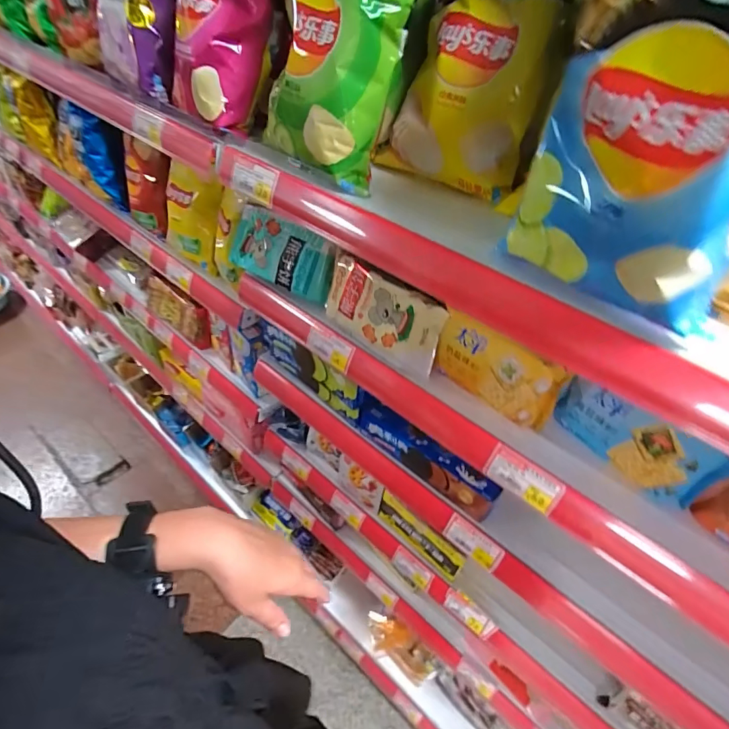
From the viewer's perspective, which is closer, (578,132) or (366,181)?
(578,132)

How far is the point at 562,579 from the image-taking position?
1.715 feet

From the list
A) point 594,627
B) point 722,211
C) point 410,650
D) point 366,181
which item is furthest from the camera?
point 410,650

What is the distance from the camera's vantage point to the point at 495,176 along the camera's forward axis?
420 millimetres

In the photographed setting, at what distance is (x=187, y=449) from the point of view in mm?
1338

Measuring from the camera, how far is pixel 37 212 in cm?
126.8

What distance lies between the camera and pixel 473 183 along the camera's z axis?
1.419 ft

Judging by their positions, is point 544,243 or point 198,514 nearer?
point 544,243

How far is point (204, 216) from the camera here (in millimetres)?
685

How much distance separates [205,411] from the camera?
3.684ft

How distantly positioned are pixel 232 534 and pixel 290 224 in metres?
0.379

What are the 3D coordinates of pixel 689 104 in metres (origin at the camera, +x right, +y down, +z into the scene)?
(0.156, -0.125, 0.197)

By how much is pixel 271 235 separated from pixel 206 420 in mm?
703

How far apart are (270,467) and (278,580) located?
64.7 cm

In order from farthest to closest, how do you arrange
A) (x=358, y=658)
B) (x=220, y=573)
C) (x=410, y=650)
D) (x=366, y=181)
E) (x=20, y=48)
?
(x=358, y=658) > (x=410, y=650) > (x=20, y=48) > (x=366, y=181) > (x=220, y=573)

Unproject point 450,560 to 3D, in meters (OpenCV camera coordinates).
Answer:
(0.132, 0.300, 0.652)

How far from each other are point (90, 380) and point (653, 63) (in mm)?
1858

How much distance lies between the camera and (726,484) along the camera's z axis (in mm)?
367

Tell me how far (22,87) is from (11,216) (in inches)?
35.70

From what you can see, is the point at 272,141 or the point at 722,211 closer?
the point at 722,211

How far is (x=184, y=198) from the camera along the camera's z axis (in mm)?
673

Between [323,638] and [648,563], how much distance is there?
0.992 meters

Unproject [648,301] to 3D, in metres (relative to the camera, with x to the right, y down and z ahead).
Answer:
(0.177, -0.039, 0.259)
